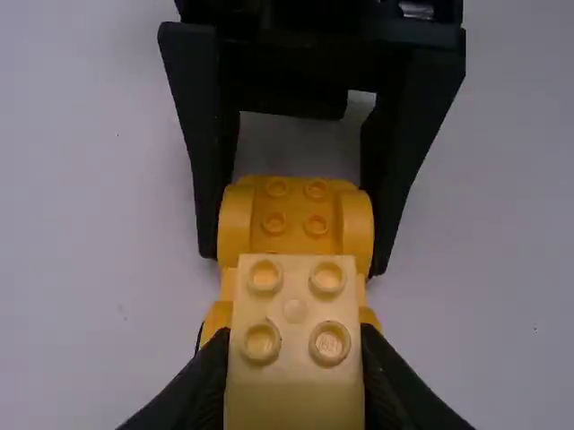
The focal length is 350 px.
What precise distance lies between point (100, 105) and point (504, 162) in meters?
0.218

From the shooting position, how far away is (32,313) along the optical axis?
0.132 meters

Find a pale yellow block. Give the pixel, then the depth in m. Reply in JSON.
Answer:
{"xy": [295, 300], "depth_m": 0.087}

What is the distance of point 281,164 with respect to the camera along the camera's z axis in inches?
6.87

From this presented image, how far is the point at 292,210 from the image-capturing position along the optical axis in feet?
0.438

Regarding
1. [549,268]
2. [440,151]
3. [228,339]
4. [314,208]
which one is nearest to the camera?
[228,339]

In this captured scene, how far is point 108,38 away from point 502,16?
27.0cm

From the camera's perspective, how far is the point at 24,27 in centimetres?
21.4

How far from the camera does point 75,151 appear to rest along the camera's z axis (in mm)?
171

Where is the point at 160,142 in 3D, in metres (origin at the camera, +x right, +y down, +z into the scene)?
(-0.068, -0.038, 0.177)

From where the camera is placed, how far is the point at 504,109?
204 mm

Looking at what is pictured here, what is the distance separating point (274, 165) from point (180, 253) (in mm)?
62

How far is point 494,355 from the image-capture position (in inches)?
5.33

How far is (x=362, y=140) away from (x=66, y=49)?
18.3cm

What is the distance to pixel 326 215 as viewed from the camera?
0.432ft

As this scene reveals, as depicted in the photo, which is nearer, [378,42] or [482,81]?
[378,42]

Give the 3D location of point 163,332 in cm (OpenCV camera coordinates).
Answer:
(-5.0, 4.3, 13.2)

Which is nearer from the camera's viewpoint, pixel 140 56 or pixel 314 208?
pixel 314 208
